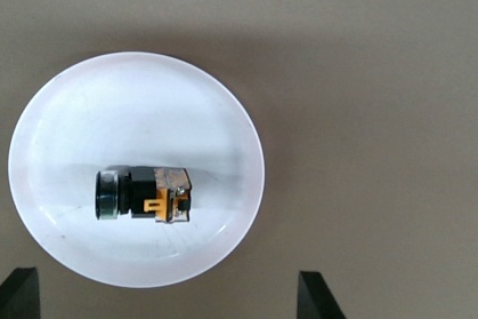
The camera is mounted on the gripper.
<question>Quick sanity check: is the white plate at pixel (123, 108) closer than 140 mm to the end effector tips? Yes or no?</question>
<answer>no</answer>
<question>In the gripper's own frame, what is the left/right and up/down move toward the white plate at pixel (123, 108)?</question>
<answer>left by 45 mm / up by 50 mm</answer>
